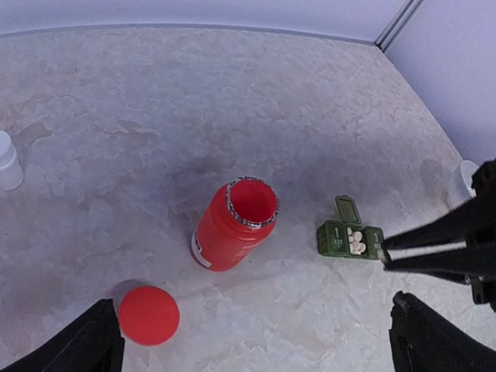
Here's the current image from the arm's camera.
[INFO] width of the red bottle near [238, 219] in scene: 4.8 centimeters
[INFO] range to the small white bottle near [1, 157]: 22.1 centimeters
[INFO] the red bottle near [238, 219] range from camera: 22.3 centimeters
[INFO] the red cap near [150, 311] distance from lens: 23.7 centimeters
